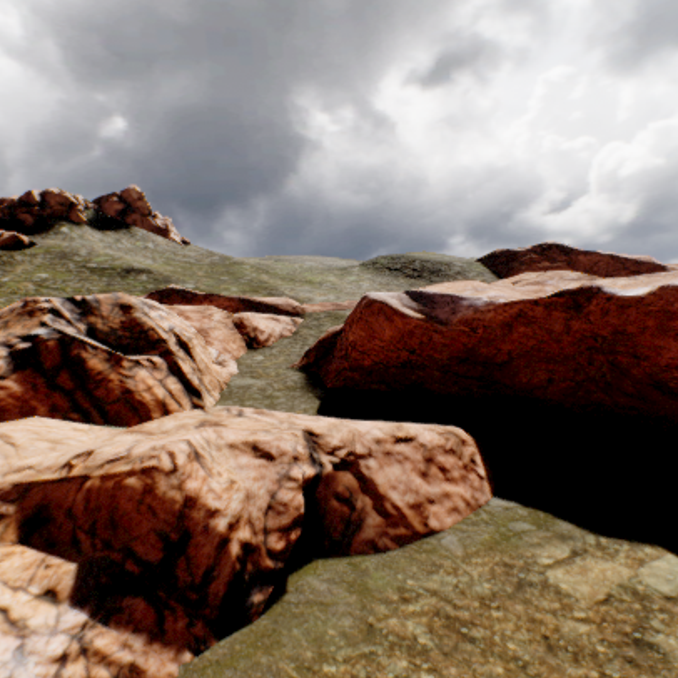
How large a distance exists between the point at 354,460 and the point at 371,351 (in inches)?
467

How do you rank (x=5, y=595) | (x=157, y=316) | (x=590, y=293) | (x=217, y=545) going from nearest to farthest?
1. (x=5, y=595)
2. (x=217, y=545)
3. (x=590, y=293)
4. (x=157, y=316)

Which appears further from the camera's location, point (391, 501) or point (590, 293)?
point (590, 293)

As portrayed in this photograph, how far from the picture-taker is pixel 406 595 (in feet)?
47.7

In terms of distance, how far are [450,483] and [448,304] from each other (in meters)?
11.1

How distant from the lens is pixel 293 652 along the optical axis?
40.5 feet

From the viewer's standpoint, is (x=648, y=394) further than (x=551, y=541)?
Yes

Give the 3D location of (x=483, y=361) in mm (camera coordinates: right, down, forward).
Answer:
(7419, 1128, 27250)

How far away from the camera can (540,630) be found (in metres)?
13.5

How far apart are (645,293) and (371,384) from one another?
14.4 meters

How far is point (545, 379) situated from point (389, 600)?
16.1 meters

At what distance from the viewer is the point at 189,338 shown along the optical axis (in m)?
29.6

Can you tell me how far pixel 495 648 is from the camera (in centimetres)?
1286

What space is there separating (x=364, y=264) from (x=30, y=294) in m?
42.5

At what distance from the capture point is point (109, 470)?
14.1 m

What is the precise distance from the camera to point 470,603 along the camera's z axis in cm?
1438

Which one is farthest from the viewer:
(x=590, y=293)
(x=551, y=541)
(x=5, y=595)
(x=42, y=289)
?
(x=42, y=289)

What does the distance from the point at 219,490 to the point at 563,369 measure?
1864 centimetres

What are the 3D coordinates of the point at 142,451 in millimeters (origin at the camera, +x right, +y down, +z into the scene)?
(-5281, 3022, 14679)

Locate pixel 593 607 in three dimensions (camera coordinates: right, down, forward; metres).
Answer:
(6.76, 7.08, 14.25)

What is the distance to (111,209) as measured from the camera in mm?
78822

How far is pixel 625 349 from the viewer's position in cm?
2403

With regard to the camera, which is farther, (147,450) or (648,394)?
(648,394)
